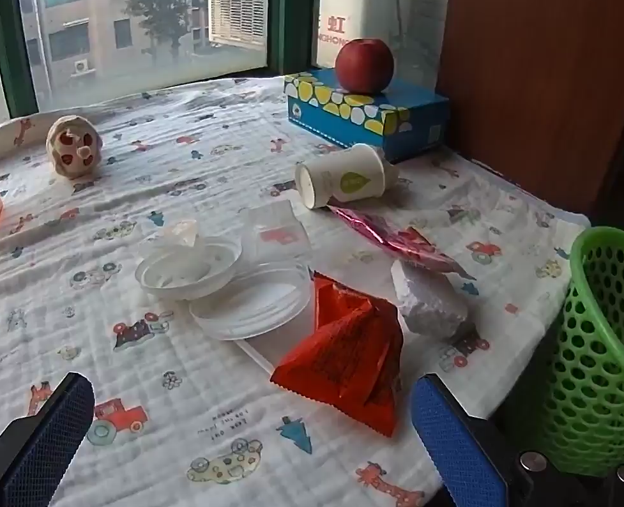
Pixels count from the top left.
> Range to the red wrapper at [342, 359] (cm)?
~24cm
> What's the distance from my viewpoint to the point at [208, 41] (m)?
~0.77m
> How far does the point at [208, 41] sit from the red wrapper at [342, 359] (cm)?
~79cm
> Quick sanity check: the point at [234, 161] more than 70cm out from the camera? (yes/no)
No
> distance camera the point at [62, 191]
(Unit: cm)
~45cm
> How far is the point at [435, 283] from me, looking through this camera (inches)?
~12in
